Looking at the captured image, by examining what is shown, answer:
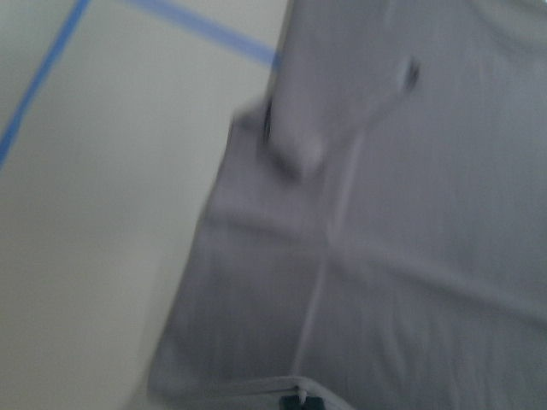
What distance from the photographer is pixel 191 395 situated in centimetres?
29.4

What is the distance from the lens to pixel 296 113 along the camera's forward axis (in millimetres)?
355

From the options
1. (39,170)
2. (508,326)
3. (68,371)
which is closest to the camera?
(68,371)

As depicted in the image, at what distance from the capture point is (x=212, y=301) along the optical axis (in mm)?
311

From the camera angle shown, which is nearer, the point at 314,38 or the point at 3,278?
the point at 3,278

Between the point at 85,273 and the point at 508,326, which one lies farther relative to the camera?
the point at 508,326

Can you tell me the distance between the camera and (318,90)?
1.190 ft

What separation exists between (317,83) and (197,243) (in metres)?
0.181

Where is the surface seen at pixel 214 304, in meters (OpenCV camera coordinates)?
(-0.046, 0.076, 0.311)

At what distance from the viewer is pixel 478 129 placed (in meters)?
0.391

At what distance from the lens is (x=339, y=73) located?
0.371 metres

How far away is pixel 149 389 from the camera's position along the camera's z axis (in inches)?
11.44

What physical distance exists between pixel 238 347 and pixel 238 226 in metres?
0.094

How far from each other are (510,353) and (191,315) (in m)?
0.279

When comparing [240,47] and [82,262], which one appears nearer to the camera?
[82,262]

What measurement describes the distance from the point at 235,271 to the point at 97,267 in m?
0.105

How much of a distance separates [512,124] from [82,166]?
1.327 ft

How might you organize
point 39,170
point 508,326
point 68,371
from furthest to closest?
point 508,326
point 39,170
point 68,371

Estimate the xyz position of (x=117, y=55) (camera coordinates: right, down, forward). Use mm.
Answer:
(-132, -128, 335)

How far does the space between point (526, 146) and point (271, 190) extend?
0.268 metres

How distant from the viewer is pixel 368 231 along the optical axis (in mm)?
346

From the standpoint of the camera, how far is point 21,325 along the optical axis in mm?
283

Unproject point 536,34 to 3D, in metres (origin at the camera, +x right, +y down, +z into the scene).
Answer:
(0.287, -0.189, 0.432)
